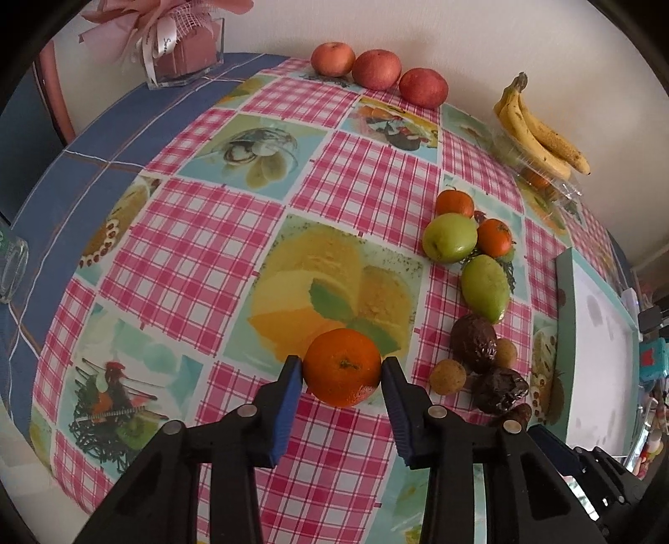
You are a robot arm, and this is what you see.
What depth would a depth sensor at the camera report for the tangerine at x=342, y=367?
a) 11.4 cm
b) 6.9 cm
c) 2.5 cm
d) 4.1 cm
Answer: a) 11.4 cm
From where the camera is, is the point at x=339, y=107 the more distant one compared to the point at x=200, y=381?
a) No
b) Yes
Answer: b) Yes
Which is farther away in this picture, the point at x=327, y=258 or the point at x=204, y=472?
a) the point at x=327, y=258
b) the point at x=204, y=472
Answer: a) the point at x=327, y=258
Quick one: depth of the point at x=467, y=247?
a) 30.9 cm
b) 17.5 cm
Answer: b) 17.5 cm
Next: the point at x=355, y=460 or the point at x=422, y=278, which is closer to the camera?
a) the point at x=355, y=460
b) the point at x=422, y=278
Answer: a) the point at x=355, y=460
